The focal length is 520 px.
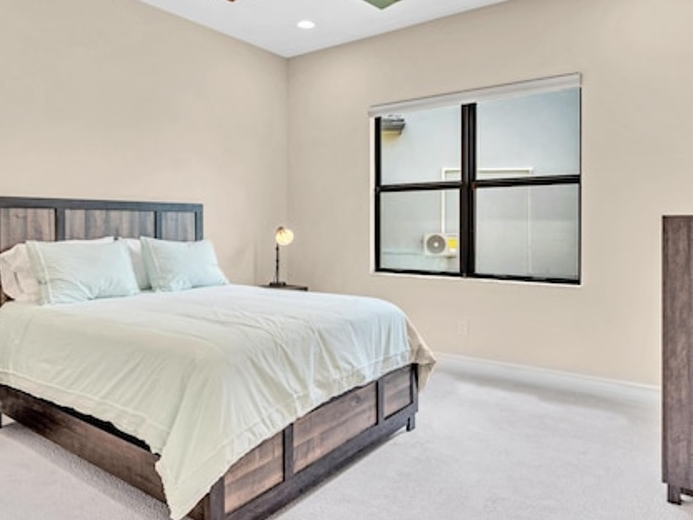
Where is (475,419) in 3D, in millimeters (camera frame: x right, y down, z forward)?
(811, 998, 3287)

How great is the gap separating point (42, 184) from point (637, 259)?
13.2ft

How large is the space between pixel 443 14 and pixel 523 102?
976 mm

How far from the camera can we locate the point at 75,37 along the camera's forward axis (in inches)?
142

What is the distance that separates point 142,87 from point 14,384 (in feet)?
7.59

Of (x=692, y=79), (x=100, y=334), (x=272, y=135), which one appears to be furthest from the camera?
(x=272, y=135)

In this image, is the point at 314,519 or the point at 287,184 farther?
the point at 287,184

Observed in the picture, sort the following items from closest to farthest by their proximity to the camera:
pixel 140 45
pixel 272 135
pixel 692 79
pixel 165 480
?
pixel 165 480 < pixel 692 79 < pixel 140 45 < pixel 272 135

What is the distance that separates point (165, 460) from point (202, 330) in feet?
1.80

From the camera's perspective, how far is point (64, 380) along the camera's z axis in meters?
2.51

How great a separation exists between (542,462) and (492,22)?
3.20 metres

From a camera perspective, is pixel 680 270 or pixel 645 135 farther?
pixel 645 135

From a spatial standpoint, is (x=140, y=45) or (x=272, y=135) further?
(x=272, y=135)

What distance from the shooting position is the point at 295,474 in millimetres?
2287

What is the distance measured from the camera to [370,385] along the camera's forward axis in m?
2.78

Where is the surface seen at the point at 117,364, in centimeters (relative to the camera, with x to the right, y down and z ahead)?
(-98, 45, 226)

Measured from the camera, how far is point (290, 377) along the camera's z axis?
7.38ft

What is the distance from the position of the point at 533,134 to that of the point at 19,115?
3.66m

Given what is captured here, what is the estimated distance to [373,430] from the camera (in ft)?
9.16

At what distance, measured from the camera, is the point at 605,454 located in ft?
9.16

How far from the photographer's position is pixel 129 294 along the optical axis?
3370mm

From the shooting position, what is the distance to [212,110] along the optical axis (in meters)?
4.58

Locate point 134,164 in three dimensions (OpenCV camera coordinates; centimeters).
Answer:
(-162, -73, 400)
